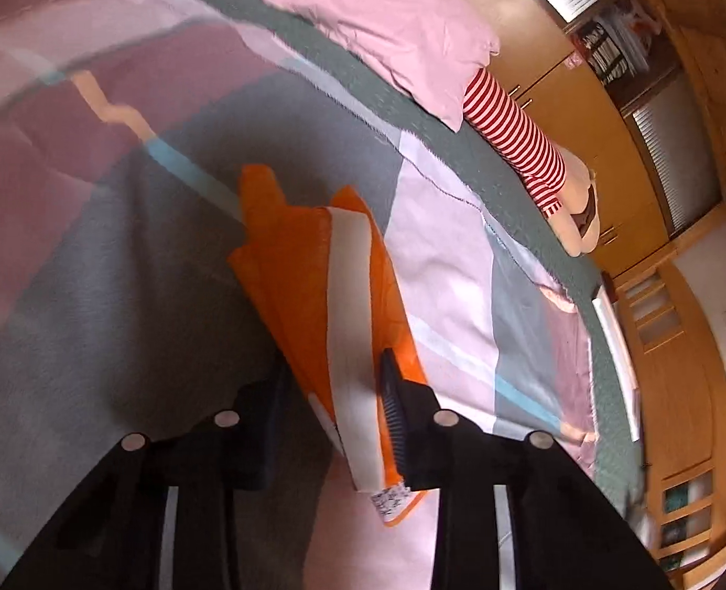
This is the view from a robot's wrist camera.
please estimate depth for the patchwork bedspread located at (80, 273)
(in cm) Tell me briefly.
I'd say 8.7cm.
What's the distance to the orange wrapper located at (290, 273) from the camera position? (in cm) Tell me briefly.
Somewhere near 11.1cm.
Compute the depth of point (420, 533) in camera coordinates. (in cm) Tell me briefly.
Depth: 13.3cm.
